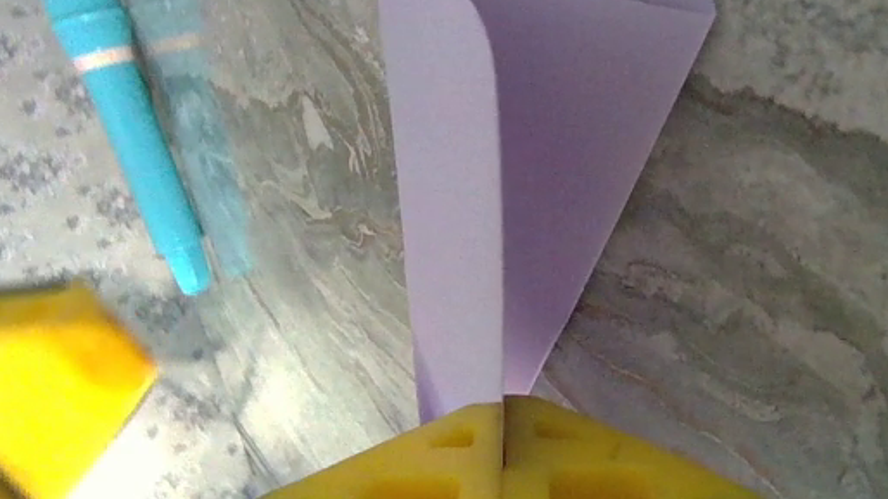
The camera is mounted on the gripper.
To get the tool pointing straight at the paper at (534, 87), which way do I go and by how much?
Right 0.5 centimeters; up 4.0 centimeters
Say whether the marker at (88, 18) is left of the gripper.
Yes
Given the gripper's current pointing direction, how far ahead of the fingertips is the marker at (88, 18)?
~36.0 centimeters
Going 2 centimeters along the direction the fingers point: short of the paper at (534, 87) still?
Yes
